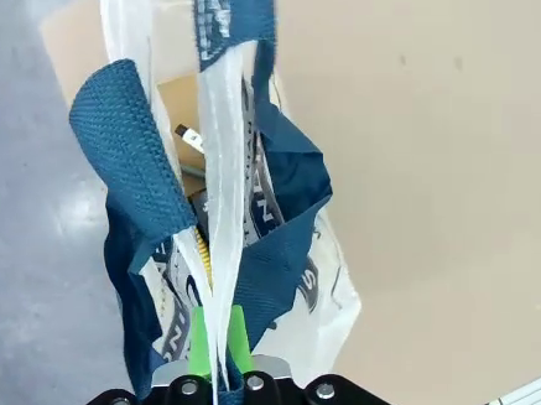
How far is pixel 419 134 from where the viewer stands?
0.42 m

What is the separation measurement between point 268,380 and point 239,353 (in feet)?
0.05

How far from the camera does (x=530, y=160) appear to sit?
0.42m

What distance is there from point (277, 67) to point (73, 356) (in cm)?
140.8

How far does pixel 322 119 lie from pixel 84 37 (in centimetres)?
24.5

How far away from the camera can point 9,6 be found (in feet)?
3.78

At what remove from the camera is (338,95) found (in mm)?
411

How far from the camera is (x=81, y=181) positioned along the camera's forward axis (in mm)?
1285

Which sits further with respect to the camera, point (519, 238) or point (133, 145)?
point (519, 238)

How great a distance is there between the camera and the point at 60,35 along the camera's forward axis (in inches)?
15.41

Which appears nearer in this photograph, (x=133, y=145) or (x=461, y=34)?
(x=133, y=145)

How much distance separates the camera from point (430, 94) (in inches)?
16.15

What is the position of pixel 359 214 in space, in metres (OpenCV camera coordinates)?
(0.088, 0.011, 0.434)

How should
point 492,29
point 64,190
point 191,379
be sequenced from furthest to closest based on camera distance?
point 64,190
point 492,29
point 191,379

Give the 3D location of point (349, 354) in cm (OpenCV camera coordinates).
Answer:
(8.9, 16.6, 46.6)

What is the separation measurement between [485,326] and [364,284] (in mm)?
163

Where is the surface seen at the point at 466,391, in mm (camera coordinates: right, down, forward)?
(245, 228, 482)

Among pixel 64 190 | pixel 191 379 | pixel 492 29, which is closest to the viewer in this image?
pixel 191 379

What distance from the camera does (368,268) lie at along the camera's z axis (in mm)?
445

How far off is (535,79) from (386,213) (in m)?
0.22

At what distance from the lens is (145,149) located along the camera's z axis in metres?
0.11

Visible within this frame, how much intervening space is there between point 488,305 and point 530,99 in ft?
0.75

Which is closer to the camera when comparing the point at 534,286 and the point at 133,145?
the point at 133,145
